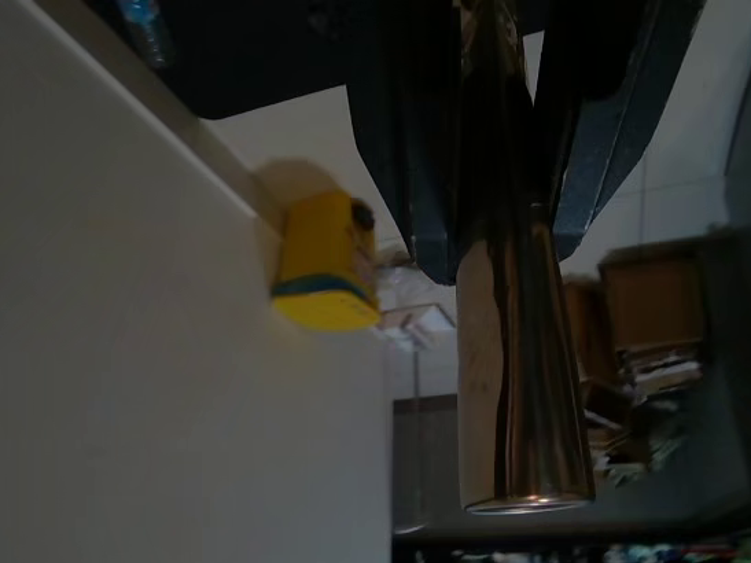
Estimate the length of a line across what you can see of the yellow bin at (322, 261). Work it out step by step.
Real size ≈ 19.9 cm
Edges: (280, 264), (374, 259)
Size in pixels = sqrt((374 - 280)^2 + (264 - 259)^2) = 94 px
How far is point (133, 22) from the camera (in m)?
0.74
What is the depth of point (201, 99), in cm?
89.8
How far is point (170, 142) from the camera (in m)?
0.89
